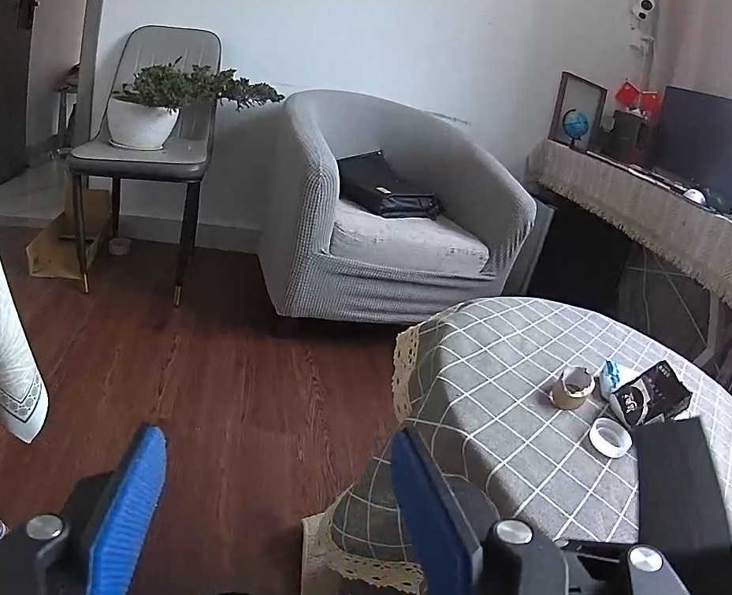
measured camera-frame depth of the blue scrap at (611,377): 17.5 in.
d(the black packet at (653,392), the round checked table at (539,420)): 5.2 in.
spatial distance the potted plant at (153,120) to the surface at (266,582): 47.6 in.
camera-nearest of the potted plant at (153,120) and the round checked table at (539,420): The round checked table.
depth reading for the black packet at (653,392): 15.5 in.
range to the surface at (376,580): 16.3 in.
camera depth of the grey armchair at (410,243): 49.4 in.
